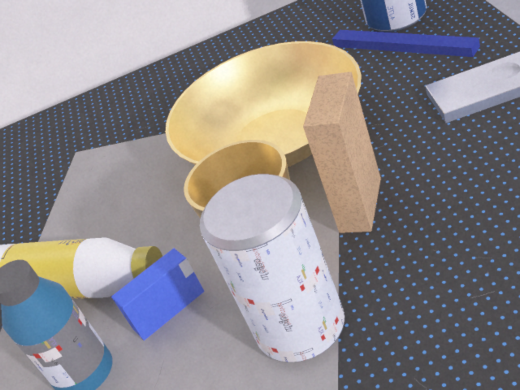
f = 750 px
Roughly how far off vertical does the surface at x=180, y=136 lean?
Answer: approx. 34°
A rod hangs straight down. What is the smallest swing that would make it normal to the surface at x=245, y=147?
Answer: approx. 82°
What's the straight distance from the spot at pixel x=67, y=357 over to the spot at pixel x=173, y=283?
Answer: approx. 0.095 meters
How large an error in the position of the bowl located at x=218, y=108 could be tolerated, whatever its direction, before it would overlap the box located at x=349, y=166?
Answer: approx. 0.015 meters
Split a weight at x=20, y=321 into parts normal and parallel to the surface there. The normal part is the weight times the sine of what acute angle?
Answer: approx. 27°
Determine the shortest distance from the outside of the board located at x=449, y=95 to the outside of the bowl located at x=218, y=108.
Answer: approx. 0.065 meters
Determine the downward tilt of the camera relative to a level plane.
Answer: approx. 39°
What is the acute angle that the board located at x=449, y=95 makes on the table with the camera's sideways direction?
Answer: approx. 9°
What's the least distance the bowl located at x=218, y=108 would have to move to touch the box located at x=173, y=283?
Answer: approx. 0.086 meters
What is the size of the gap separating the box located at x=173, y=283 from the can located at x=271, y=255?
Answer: approx. 0.061 meters
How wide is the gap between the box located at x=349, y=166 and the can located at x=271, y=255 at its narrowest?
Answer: approx. 0.060 meters
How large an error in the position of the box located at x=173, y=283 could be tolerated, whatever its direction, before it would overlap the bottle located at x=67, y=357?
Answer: approx. 0.024 meters
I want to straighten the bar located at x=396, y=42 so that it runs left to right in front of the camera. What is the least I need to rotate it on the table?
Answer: approx. 34°
